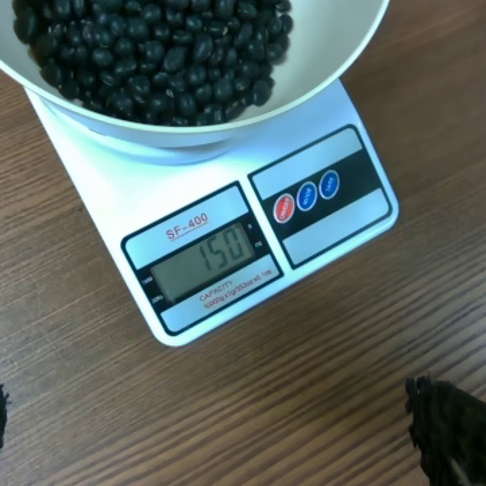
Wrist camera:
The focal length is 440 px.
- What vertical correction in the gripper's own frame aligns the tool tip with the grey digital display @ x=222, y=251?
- The gripper's vertical error to the grey digital display @ x=222, y=251, expressed in its own frame, is 3.0 cm down.
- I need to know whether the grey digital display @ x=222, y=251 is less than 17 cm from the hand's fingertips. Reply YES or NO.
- YES
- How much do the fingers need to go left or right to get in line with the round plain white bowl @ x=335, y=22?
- Probably 5.0 cm to the right.
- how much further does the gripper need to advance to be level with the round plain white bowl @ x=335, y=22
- The round plain white bowl @ x=335, y=22 is 13.7 cm ahead.
